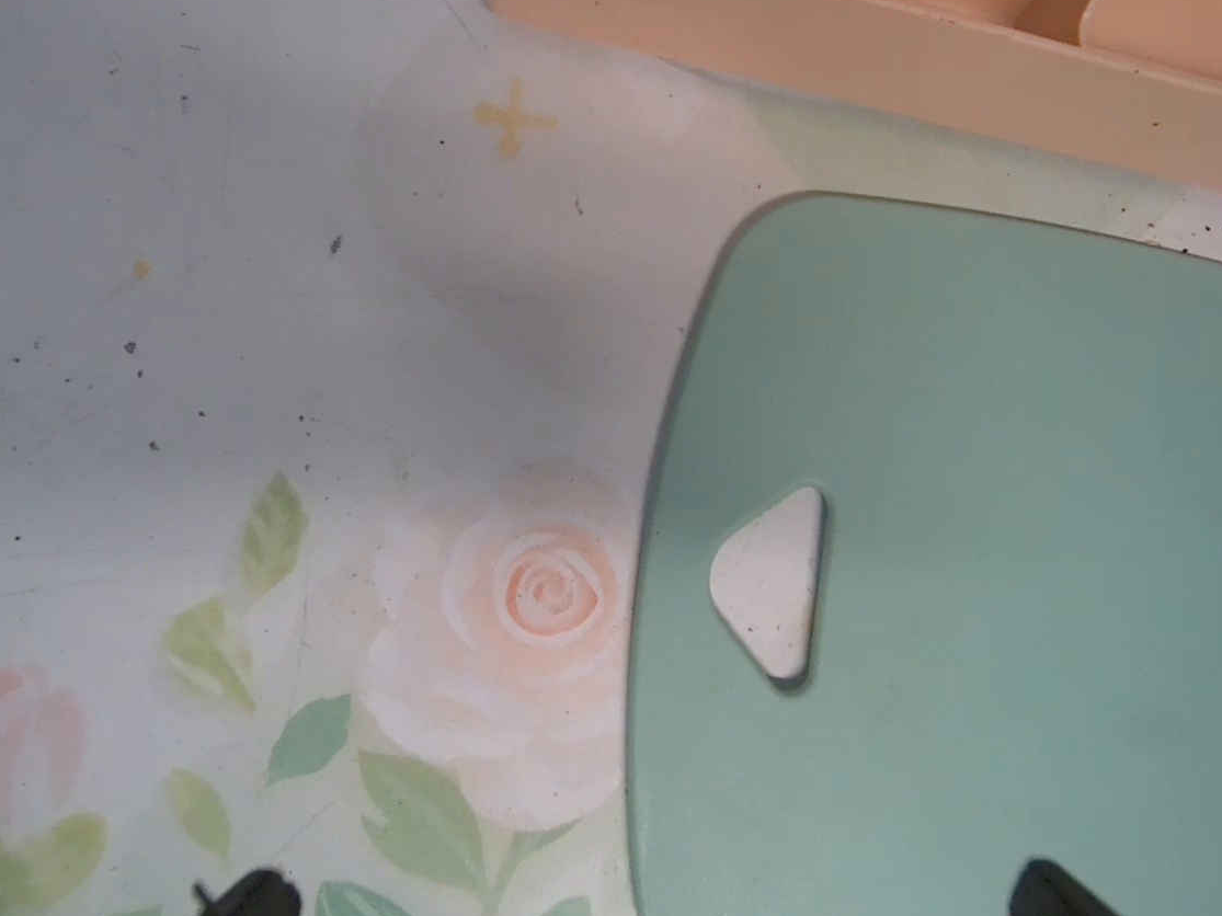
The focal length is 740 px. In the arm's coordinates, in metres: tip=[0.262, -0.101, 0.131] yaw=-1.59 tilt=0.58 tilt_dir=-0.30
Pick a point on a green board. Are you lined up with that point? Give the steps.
Green board: pixel (1152, 470)
Where the gripper would land: (586, 650)
Gap right in the image ≈ 0.189 m
Gap up in the image ≈ 0.051 m
Image right, in the arm's axes = (cos(yaw), sin(yaw)) = (cos(-1.59), sin(-1.59)) = (-0.019, -1.000)
Image up, in the arm's axes = (-sin(yaw), cos(yaw)) = (1.000, -0.019)
Move = gap right · image right + gap up · image up = 0.189 · (-0.019, -1.000) + 0.051 · (1.000, -0.019) = (0.047, -0.190) m
Goal = tip + move = (0.262, -0.101) + (0.047, -0.190) = (0.309, -0.291) m
Distance to move = √(0.047² + (-0.190)²) = 0.196 m
Lined up (within 0.02 m)? 0.196 ≥ 0.02, so no
